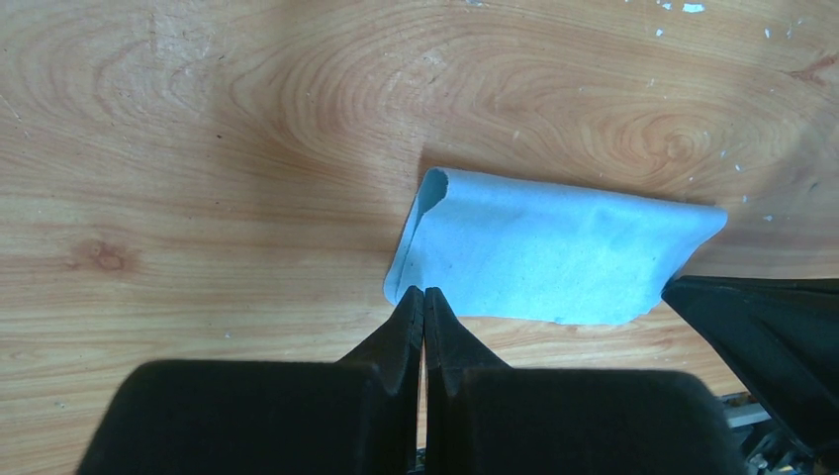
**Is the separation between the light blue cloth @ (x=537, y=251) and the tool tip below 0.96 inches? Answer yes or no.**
no

